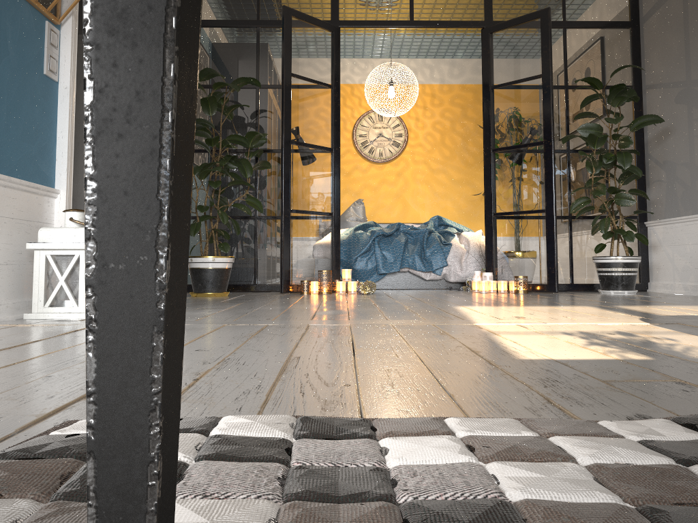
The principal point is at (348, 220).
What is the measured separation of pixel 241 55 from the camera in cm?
529

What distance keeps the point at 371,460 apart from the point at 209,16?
17.2 ft

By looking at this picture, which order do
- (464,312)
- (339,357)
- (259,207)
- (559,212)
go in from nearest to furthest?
(339,357) → (464,312) → (259,207) → (559,212)

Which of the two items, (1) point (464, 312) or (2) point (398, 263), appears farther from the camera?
(2) point (398, 263)

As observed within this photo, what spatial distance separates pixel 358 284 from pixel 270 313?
2.03 m

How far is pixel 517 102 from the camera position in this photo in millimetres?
5063

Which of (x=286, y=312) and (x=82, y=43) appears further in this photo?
(x=82, y=43)

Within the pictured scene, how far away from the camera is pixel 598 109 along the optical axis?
17.3ft

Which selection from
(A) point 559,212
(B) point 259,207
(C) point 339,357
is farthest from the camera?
(A) point 559,212

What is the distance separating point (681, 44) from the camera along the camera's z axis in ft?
15.4

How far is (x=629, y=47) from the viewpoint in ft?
17.5

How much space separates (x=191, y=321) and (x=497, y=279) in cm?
327

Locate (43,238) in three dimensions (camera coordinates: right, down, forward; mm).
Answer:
(-1309, 76, 2582)

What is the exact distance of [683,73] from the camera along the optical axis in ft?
15.3

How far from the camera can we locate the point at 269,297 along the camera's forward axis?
13.9 ft

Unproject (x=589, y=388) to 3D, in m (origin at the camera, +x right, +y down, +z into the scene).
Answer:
(0.44, 0.31, 1.10)

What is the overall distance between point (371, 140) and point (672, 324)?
5.85 meters

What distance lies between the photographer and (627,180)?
496 centimetres

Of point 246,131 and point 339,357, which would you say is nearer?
point 339,357

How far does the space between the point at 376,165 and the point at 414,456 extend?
7.35 m

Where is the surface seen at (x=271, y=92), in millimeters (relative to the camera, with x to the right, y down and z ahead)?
(-675, -1113, 5263)

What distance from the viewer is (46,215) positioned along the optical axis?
9.38 ft

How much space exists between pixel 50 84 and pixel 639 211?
4245 millimetres
